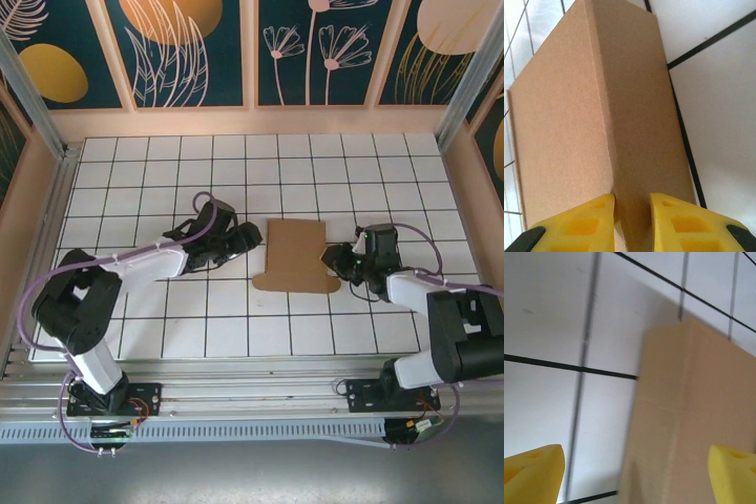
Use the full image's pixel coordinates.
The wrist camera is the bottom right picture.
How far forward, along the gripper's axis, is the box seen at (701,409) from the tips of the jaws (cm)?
6.6 centimetres

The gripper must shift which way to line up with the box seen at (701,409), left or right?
right

